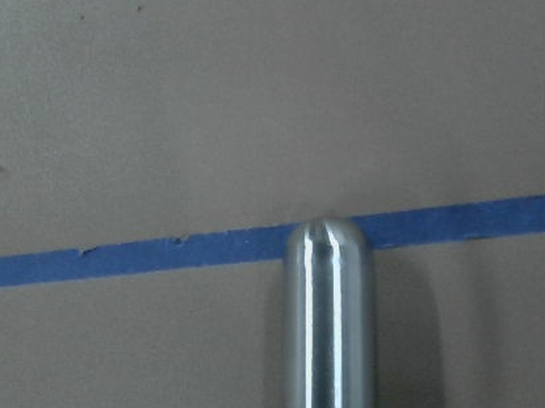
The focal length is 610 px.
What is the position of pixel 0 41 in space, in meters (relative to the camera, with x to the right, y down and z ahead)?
(-0.095, -0.057, 0.215)

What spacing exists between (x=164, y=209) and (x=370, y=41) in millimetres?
80

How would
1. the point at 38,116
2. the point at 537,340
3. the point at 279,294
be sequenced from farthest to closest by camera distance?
the point at 38,116 → the point at 279,294 → the point at 537,340

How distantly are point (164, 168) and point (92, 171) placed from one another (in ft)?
0.082

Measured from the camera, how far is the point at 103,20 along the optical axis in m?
0.204

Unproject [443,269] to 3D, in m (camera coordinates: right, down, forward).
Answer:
(0.046, 0.018, 0.164)

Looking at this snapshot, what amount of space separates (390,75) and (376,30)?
0.015 meters

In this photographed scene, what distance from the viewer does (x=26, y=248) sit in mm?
201

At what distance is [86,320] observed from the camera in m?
0.192

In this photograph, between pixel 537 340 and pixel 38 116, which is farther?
pixel 38 116

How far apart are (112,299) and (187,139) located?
0.054 m

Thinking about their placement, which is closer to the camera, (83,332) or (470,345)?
(470,345)

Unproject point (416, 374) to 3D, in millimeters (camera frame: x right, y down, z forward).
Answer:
(38, 45, 163)

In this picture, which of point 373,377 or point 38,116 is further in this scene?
point 38,116

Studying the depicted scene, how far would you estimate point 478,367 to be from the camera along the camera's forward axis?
159 millimetres

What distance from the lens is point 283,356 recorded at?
6.79 inches

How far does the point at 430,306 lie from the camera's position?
164 mm

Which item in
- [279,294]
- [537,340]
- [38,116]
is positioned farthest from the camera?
[38,116]

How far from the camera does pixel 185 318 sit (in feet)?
0.601

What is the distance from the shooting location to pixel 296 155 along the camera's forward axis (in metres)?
0.180

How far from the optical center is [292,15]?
186 mm

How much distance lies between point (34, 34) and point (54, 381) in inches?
4.53
